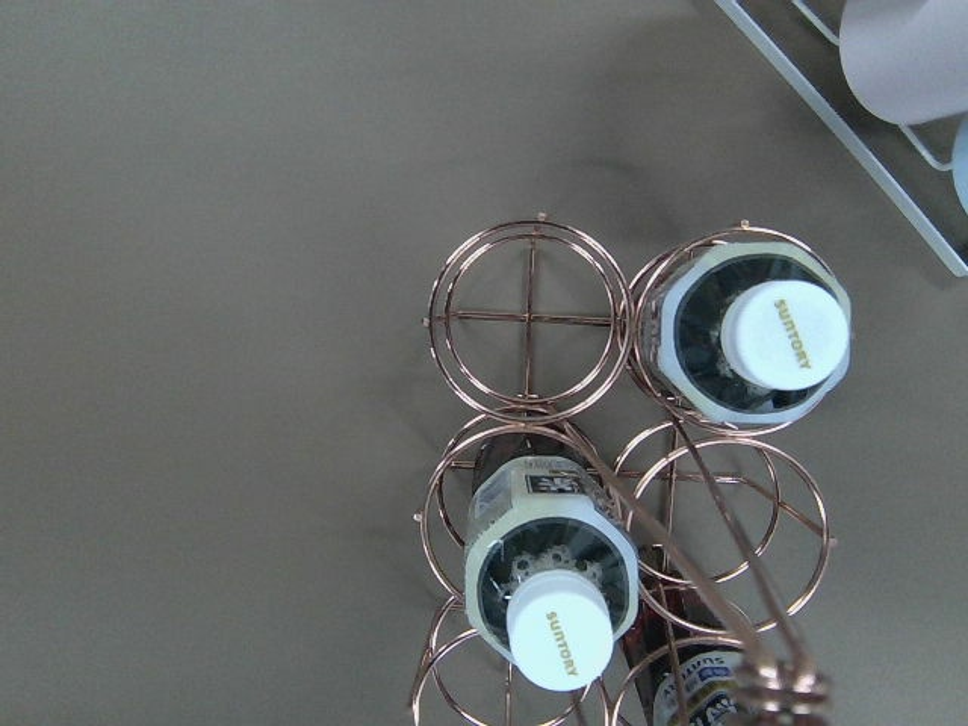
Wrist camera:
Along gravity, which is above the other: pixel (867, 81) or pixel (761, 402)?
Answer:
pixel (761, 402)
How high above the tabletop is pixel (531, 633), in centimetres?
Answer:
20.2
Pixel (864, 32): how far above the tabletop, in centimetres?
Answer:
8.6
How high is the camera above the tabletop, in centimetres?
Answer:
41.0
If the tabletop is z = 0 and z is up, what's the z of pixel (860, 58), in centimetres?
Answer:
7.8
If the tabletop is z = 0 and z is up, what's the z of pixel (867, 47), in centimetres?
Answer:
8.4
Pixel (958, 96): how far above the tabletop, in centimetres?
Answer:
9.9
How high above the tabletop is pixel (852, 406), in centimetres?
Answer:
0.0
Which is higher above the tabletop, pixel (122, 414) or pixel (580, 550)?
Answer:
pixel (580, 550)
